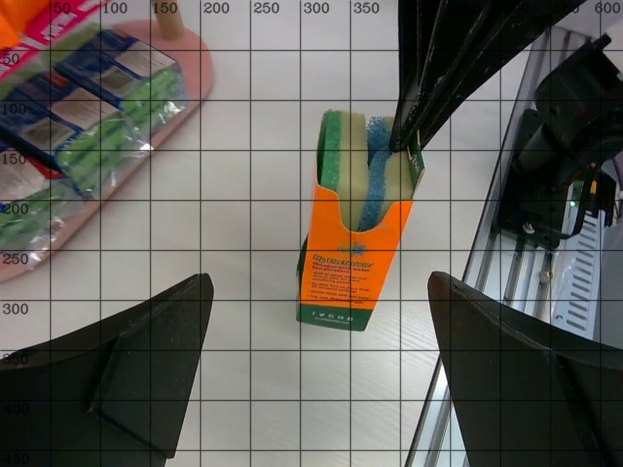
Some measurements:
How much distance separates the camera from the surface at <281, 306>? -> 0.359 m
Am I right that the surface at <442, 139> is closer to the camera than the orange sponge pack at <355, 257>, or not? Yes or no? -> No
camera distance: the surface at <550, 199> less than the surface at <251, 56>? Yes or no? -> Yes
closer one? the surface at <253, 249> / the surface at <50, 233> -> The surface at <50, 233>
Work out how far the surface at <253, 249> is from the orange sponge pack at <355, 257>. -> 0.204 m
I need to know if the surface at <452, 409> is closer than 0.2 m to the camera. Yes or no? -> No
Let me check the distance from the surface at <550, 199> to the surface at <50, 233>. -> 0.495 m
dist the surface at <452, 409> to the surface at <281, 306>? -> 0.175 m
